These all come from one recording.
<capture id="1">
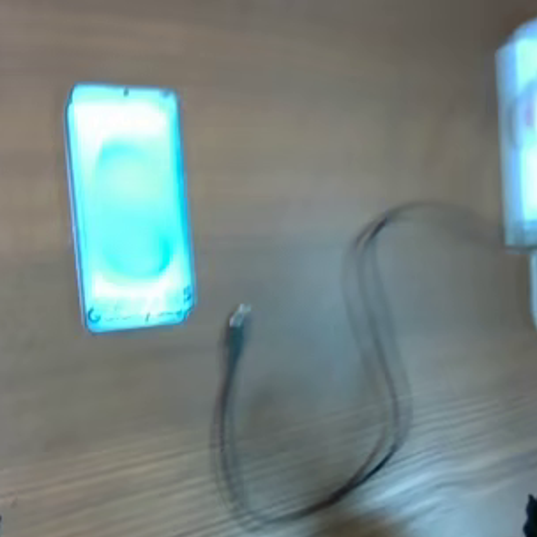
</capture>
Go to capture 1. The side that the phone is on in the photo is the left.
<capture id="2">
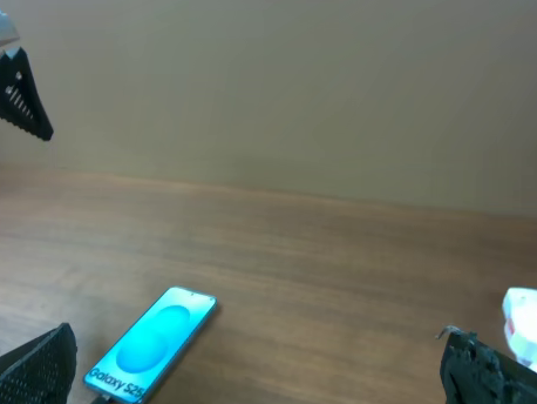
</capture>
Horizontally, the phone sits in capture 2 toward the left.
